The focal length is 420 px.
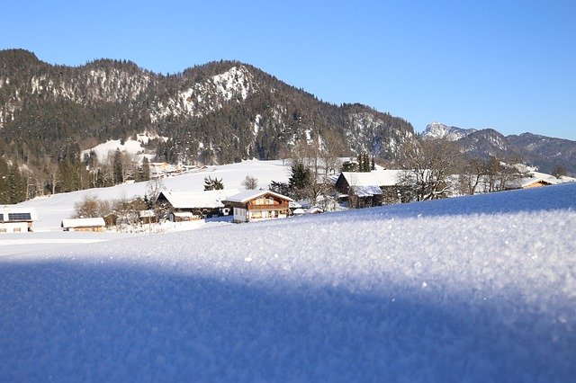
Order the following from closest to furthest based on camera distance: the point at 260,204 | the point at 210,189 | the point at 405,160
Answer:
the point at 405,160 < the point at 260,204 < the point at 210,189

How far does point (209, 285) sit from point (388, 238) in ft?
11.2

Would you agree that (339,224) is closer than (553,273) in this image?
No

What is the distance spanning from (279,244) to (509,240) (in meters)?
4.24

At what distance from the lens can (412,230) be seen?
8.47 metres

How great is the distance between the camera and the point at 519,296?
4543 mm

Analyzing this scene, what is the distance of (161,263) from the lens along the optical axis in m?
9.01

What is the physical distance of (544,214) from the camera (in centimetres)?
816

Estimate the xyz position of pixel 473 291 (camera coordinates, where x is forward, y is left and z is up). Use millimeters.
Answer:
(4875, -2142, -1157)

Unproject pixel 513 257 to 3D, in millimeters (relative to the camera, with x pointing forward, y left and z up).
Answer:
(5672, -3024, -887)

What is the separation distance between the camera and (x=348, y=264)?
6.60 m

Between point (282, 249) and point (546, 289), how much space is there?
468cm

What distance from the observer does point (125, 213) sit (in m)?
57.0

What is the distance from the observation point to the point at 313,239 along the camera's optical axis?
29.1 ft

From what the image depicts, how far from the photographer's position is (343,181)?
65.8 meters

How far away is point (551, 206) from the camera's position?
9.26 meters

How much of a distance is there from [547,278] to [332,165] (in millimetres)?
63231

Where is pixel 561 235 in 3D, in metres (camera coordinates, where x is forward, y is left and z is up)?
(6.27, -4.05, -0.65)

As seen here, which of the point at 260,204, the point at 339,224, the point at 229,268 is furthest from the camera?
the point at 260,204

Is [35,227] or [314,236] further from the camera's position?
[35,227]

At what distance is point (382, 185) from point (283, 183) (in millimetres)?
16681

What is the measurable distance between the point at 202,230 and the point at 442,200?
9748 mm

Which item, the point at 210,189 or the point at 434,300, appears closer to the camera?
the point at 434,300
